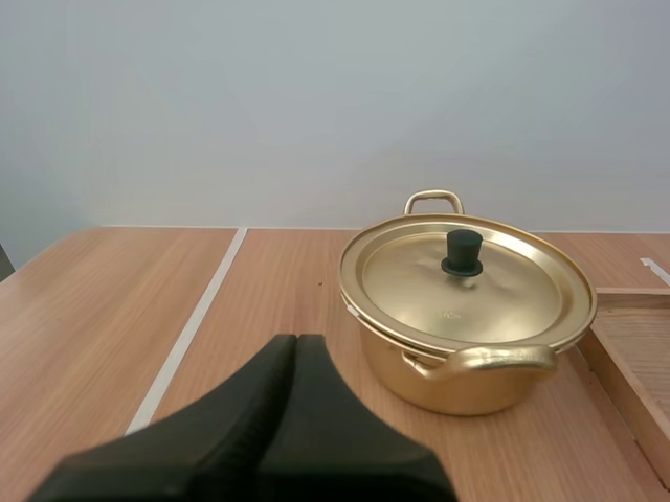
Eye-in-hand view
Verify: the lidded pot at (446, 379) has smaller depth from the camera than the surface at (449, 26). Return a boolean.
true
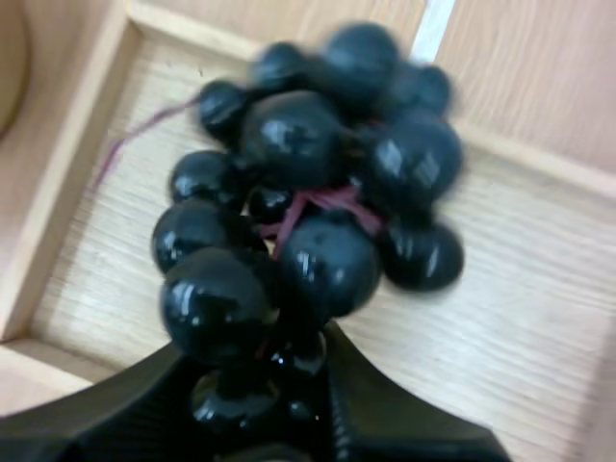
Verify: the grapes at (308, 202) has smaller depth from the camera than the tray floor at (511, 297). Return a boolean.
true
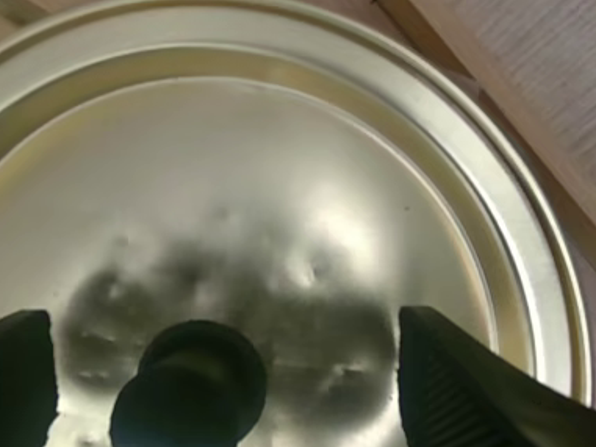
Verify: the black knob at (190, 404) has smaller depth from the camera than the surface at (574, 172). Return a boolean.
true
